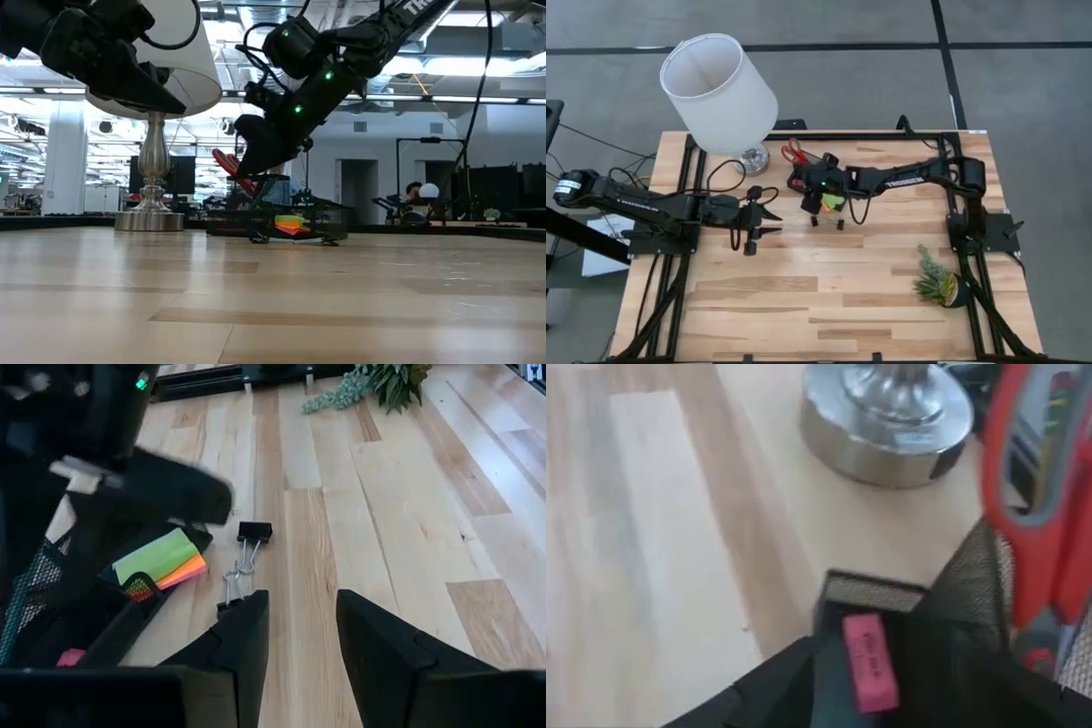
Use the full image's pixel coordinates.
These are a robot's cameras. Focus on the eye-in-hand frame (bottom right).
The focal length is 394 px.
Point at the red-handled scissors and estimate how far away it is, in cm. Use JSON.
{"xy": [1070, 497], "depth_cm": 13.4}
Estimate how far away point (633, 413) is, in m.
0.271
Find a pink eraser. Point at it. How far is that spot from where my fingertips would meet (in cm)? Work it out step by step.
Where the fingertips would meet: pixel (886, 651), depth ≈ 10.9 cm
Pink eraser: pixel (869, 664), depth ≈ 19.6 cm
Ahead = object depth - fingertip depth = 19.6 - 10.9 = 8.7 cm
Right of the fingertips ≈ 0.0 cm
Down from the fingertips ≈ 2.2 cm
Distance = sqrt(ahead^2 + right^2 + down^2) = sqrt(8.7^2 + 0.0^2 + 2.2^2) = 9.0 cm
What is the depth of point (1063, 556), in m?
0.137
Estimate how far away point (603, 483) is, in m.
0.236
